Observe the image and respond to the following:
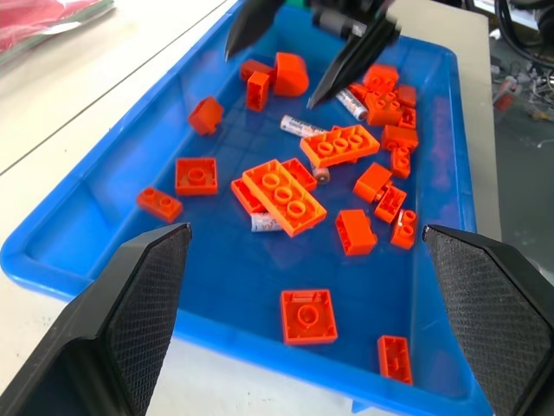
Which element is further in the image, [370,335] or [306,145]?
[306,145]

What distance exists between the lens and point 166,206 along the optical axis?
23.4 cm

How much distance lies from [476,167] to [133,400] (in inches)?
13.68

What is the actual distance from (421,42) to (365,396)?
34.1 cm

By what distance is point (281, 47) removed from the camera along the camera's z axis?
379 mm

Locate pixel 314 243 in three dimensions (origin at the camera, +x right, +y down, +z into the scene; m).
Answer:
(0.027, 0.024, 0.246)

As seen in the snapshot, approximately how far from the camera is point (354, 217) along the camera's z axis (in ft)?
0.81

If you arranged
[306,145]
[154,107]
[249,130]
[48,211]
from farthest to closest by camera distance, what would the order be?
[249,130], [306,145], [154,107], [48,211]

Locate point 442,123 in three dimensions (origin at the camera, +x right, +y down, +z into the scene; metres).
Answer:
(0.137, -0.072, 0.279)

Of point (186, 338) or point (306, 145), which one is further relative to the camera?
point (306, 145)

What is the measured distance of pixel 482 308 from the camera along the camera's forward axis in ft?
0.24

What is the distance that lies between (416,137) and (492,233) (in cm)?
10.3

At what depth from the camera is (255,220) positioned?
9.38 inches

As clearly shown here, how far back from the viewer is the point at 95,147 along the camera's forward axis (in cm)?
20.3

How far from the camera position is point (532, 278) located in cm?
6.5

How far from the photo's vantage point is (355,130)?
295 millimetres

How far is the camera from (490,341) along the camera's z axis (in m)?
0.07

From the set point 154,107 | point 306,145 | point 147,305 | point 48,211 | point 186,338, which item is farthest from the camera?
point 306,145

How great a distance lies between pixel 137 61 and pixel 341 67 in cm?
26.0

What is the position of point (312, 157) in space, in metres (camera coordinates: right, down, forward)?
(0.028, -0.042, 0.268)

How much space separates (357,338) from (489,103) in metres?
0.35

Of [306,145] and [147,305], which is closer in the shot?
[147,305]

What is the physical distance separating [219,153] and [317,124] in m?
0.10
